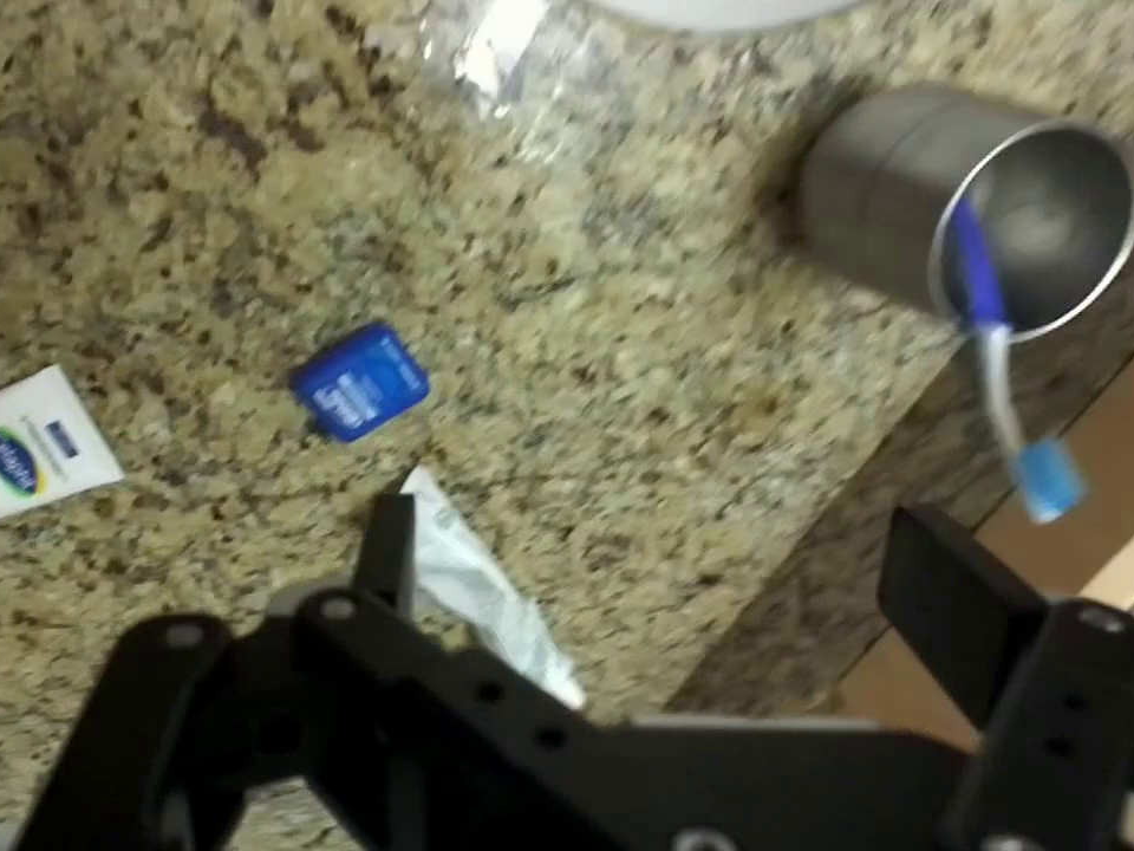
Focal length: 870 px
Before I do anything, I need to know how wide the small blue case @ column 360, row 381 is.
1: 107 mm
2: 221 mm
3: 457 mm
4: 52 mm
-> 4: 52 mm
How far is the granite sink counter @ column 131, row 236 from me, looking through this camera?
1: 1531 mm
2: 168 mm
3: 350 mm
4: 732 mm
-> 3: 350 mm
Estimate depth: the small blue case @ column 360, row 381.
1: 380 mm
2: 241 mm
-> 1: 380 mm
